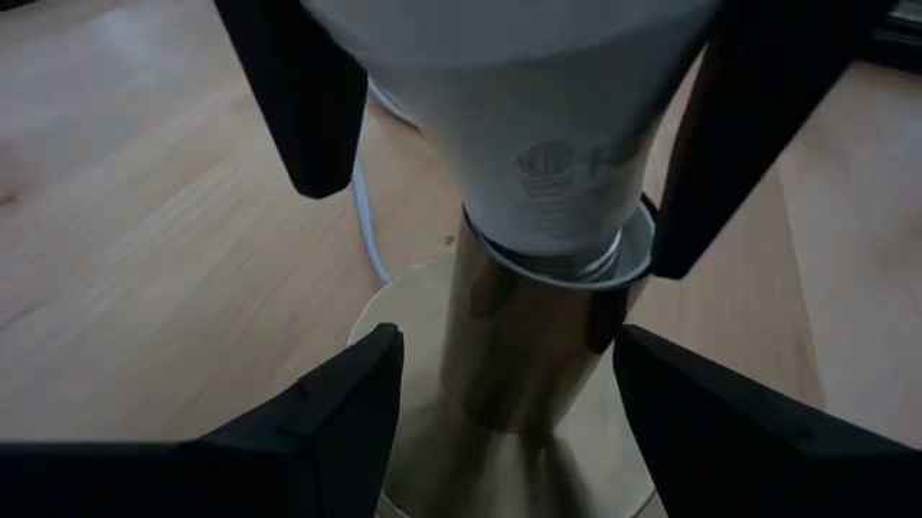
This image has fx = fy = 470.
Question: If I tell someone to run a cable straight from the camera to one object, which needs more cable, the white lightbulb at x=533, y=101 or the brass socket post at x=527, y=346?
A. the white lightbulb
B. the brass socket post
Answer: B.

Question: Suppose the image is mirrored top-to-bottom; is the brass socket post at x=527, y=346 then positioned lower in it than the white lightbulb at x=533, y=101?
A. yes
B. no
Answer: B.

